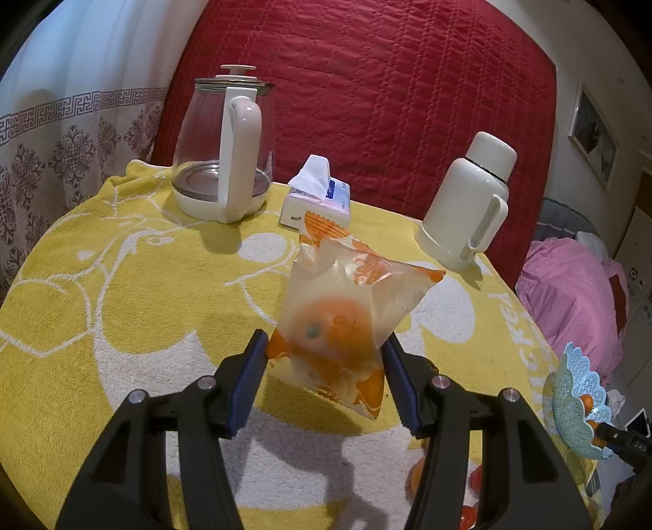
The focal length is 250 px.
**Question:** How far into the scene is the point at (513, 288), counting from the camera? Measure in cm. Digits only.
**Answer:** 106.4

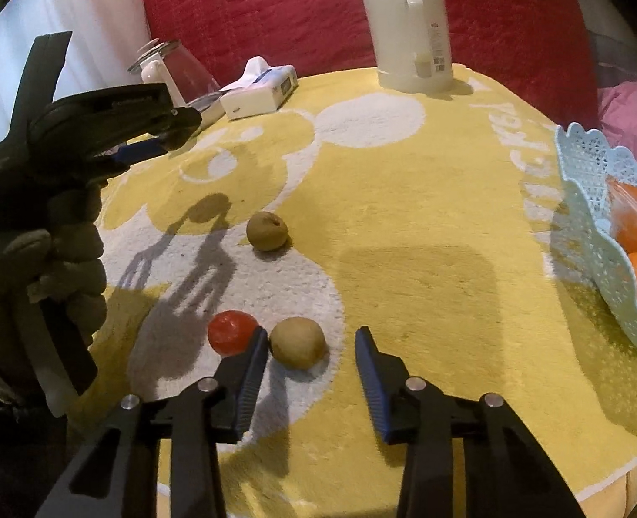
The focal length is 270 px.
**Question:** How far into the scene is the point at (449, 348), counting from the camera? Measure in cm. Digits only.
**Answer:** 11.4

